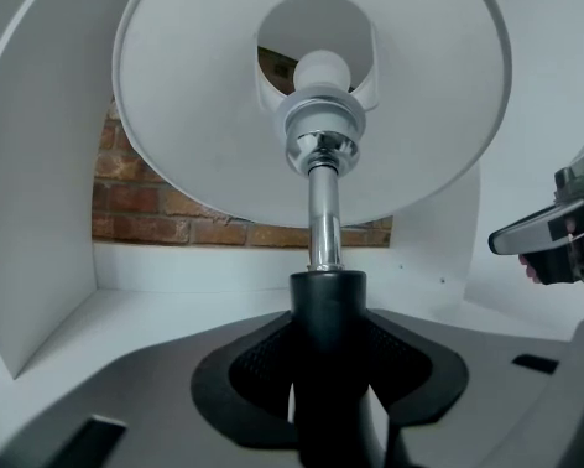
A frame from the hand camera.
I want to know how far the black collar @ (329, 299) is from the camera. No need to be exact. Say it as you would aloud.
three inches
Do you think point (374, 331) or point (201, 277) is closer to the camera?
point (374, 331)
For this photo, is point (213, 291) or point (207, 233) closer to the camera?
point (213, 291)
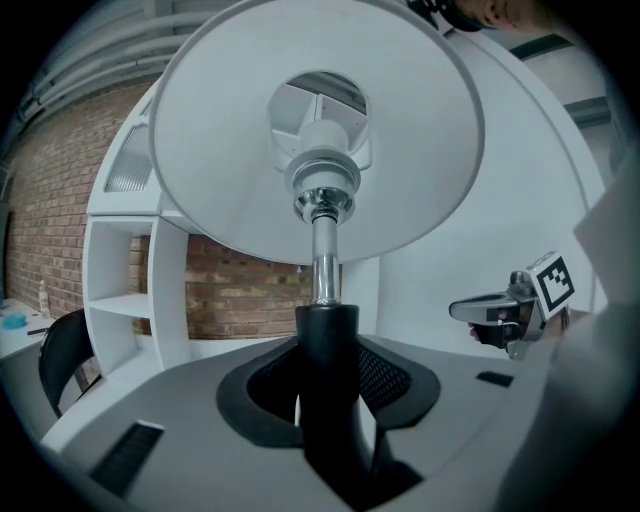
I want to know how far the black stem @ (327, 340) is from the camera. No need to be exact. Say it as you would aloud.
three inches
Do you think point (375, 367) or the chrome rod @ (323, 254) is closer to the camera?
point (375, 367)
For this photo, is point (297, 183) or point (287, 352) closer to the camera?
point (287, 352)
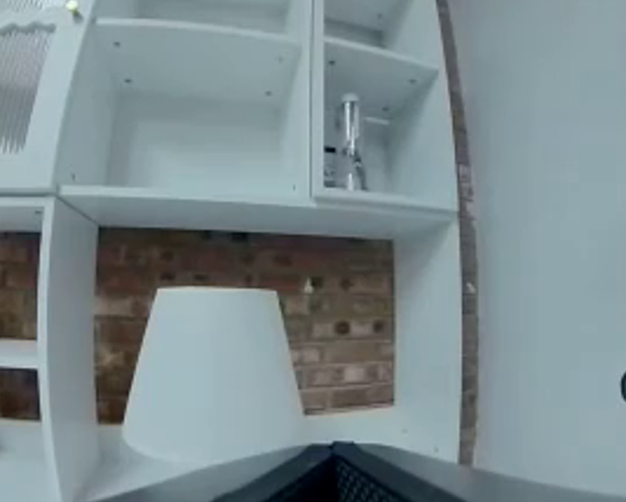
I want to know how far point (352, 256) is from the camera. No need to be exact. Say it as you would aloud.
thirty-six inches
Do you think point (348, 17) or the lamp @ (212, 364) is closer to the camera?
the lamp @ (212, 364)
